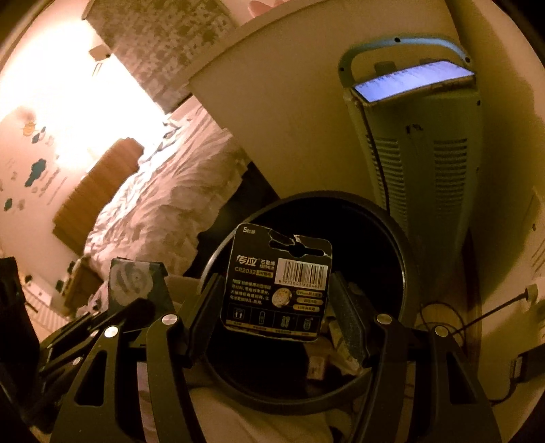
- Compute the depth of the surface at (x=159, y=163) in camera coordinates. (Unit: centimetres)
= 165.7
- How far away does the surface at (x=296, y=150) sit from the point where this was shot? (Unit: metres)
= 0.472
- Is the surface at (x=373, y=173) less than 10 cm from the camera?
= No.
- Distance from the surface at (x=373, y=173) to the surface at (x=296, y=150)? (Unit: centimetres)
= 21.8
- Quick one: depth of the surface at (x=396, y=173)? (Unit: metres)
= 0.253
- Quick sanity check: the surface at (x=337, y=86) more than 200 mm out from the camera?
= Yes.
